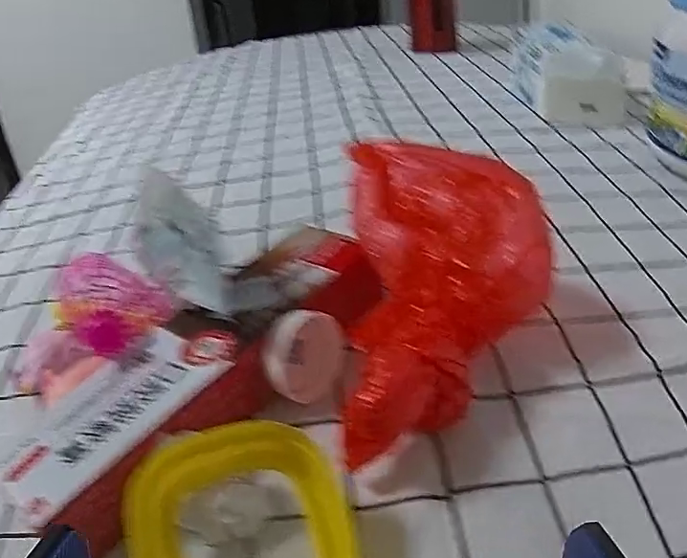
(1) What's the range from the camera to the spot at pixel 90,172?
[a] 56.6 cm
[b] 26.8 cm
Solution: a
(2) What's the distance to the spot at pixel 292,92 from the camera position?
[a] 22.5 cm
[b] 39.7 cm
[c] 123.7 cm
[d] 70.1 cm
Solution: d
(3) Judge whether the spot at pixel 9,100 lies more than 300 cm away from the camera.
[a] Yes
[b] No
Solution: b
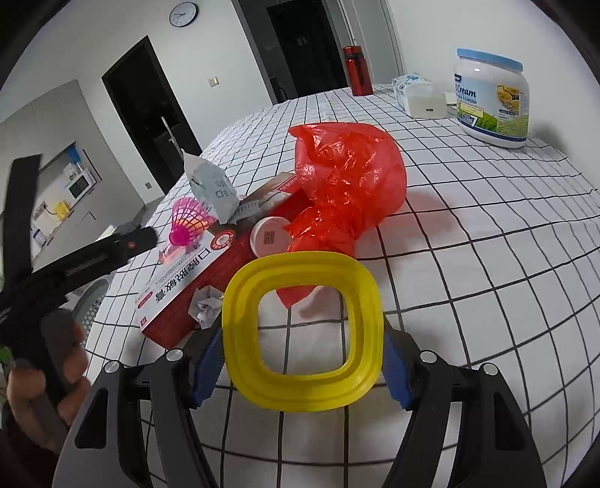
(4) What's the range from the camera to the spot at pixel 239,169?
[a] 38.7 cm
[b] 18.9 cm
Solution: a
(5) What's the distance to the spot at pixel 138,213 from the camera position?
[a] 179.1 cm
[b] 255.3 cm
Solution: b
(6) Judge whether the spot at pixel 163,109 lies more than 93 cm away from the camera.
[a] Yes
[b] No
Solution: a
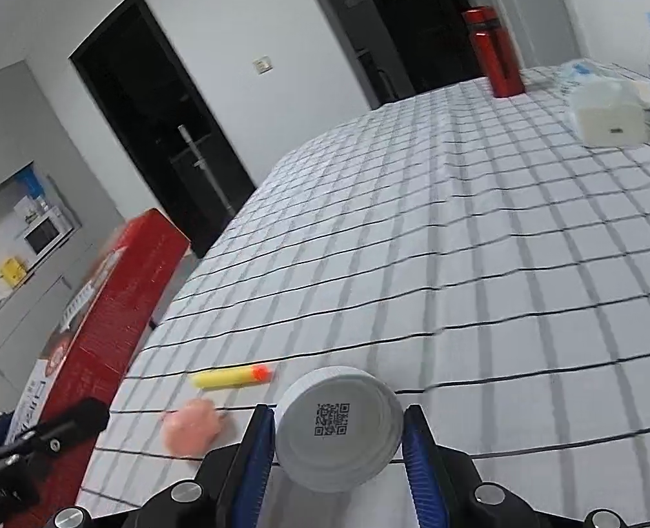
(7) What's the range from the camera to the spot at pixel 639,398?
[a] 14.6 cm
[b] 7.3 cm
Solution: a
(8) What's the distance to the spot at pixel 525,38 from the camera position?
[a] 741.5 cm
[b] 346.7 cm
[c] 75.8 cm
[d] 162.1 cm
Solution: d
(9) Judge whether the spot at pixel 177,184 lies more than 140 cm away from the camera.
[a] No
[b] Yes
Solution: b
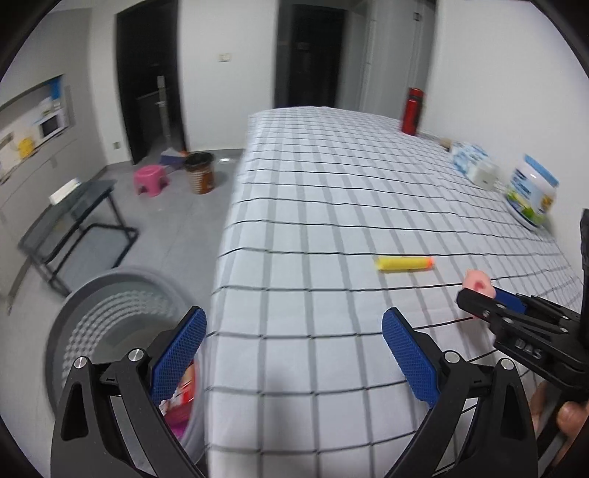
(10) What's the range from the camera to the spot at pixel 325,196?
[a] 15.9 cm
[b] 32.1 cm
[c] 131.5 cm
[d] 65.0 cm
Solution: b
(11) What's the distance to the spot at pixel 334,81 from the camera position?
[a] 547.5 cm
[b] 272.5 cm
Solution: b
(12) Judge whether the spot at pixel 327,422 lies more than 7.3 cm away from the camera.
[a] No
[b] Yes
Solution: b
